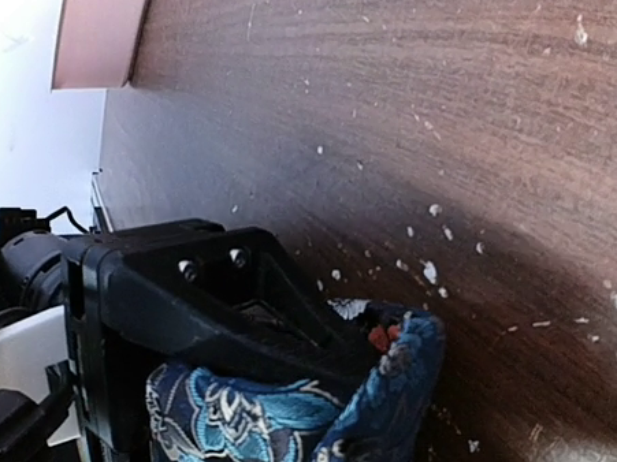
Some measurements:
Question: distance from camera to pixel (461, 111)? No need to be exact.
Answer: Approximately 0.10 m.

Question: Looking at this photo, what's the depth of pixel (253, 89)? No need to be exact.
Answer: Approximately 0.20 m.

Question: How much farther from the camera is pixel (432, 58) than pixel (590, 271)? No need to be exact.
Answer: Approximately 0.03 m.

Question: Which is at less depth: pixel (356, 449) or pixel (430, 89)?
Answer: Pixel (356, 449).

Question: Judging from the image, how far is pixel (253, 89) from pixel (430, 89)? No need to be exact.
Answer: Approximately 0.10 m.

Question: Say whether pixel (311, 2) is located less than 0.09 m from the camera that shot this.
Answer: No.

